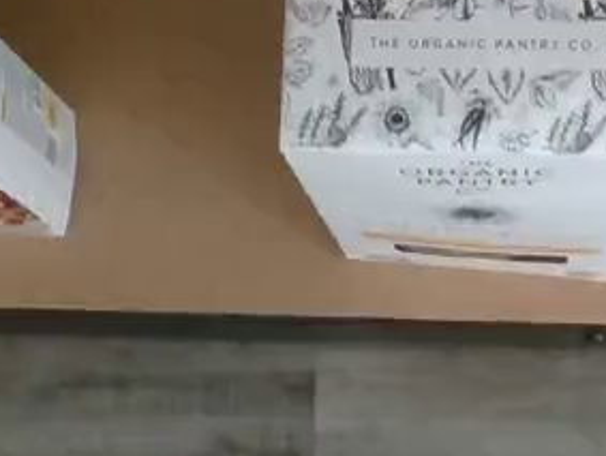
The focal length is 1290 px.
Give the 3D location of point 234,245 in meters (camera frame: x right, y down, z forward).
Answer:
(-0.030, 0.008, 0.574)

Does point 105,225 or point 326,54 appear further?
point 105,225

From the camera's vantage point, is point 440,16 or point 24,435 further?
point 24,435

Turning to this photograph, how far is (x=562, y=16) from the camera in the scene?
1.241 feet

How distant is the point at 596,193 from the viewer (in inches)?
16.21

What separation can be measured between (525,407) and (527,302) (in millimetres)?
81

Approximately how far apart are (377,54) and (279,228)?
0.195m

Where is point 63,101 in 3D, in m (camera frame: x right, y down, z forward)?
(-0.106, -0.056, 0.599)

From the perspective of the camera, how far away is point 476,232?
0.471 meters

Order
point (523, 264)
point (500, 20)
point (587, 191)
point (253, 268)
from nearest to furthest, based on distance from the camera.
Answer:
point (500, 20) → point (587, 191) → point (523, 264) → point (253, 268)

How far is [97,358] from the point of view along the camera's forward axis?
64.7 cm

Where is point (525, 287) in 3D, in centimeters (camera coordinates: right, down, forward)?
(9.6, 2.6, 55.2)

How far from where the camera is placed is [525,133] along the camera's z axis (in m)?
0.379

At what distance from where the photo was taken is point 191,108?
590 millimetres

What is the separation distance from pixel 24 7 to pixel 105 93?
56mm

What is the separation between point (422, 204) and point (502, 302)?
130 mm

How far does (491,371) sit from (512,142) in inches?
10.16

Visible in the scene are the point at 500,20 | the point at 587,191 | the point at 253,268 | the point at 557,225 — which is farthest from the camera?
the point at 253,268

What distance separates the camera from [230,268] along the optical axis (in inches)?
22.55

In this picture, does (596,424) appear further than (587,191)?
Yes

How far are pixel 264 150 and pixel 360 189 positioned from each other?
0.158 m

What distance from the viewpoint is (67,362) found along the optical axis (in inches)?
25.55

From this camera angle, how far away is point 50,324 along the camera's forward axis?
653mm
